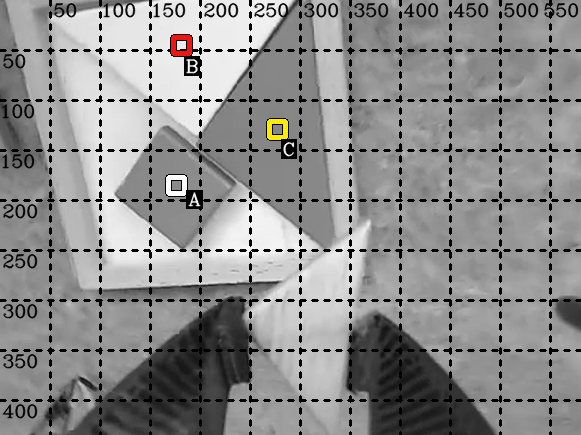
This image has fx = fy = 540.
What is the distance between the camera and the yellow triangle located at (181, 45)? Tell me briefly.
From the lens, the yellow triangle located at (181, 45) is about 0.197 m away.
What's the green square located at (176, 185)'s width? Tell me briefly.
In reality, the green square located at (176, 185) is 0.036 m wide.
